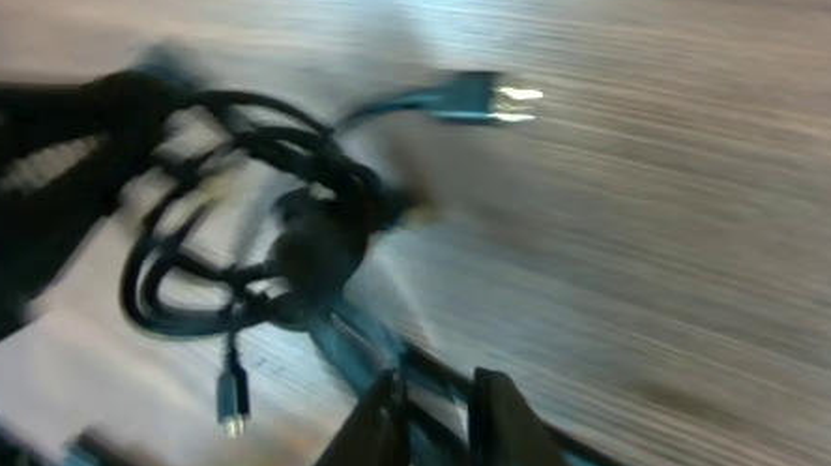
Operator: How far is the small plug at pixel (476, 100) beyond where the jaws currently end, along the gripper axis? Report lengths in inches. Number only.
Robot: 8.1
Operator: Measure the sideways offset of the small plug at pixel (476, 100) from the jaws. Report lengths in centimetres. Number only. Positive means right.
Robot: +1.3
